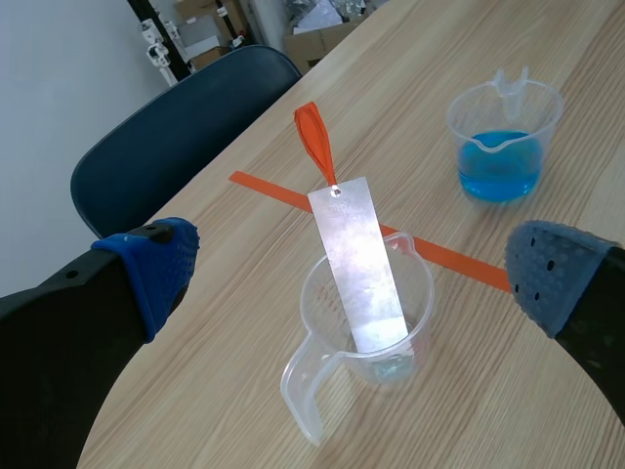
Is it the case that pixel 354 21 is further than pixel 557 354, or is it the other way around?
pixel 354 21

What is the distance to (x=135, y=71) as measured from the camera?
5.195 feet

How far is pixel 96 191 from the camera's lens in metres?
0.57

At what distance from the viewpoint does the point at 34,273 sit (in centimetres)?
113.2

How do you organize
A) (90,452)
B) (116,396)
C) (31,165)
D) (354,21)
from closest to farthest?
1. (90,452)
2. (116,396)
3. (31,165)
4. (354,21)

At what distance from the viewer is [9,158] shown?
105.5 cm

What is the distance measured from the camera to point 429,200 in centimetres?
41.2

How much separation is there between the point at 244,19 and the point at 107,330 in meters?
2.63

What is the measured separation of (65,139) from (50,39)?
1.071 ft

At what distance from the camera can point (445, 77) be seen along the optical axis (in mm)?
548

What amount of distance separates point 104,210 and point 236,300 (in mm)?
313

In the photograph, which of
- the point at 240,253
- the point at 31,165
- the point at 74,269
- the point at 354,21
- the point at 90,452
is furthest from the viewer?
the point at 354,21

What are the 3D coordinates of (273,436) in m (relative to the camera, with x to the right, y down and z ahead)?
(-0.034, 0.156, 0.306)

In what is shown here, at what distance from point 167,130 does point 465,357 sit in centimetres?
56.8

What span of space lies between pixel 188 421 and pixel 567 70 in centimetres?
58.5

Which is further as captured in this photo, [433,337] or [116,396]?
[116,396]

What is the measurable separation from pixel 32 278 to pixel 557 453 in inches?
52.53

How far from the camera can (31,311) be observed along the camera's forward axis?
6.2cm

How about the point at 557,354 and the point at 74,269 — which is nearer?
the point at 74,269

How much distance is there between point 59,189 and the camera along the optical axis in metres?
1.19

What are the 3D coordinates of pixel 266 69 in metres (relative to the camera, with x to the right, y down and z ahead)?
(-0.089, -0.306, 0.681)

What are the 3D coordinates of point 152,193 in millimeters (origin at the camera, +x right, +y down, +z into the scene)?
(-265, -77, 622)

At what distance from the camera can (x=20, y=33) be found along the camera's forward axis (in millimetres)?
1137
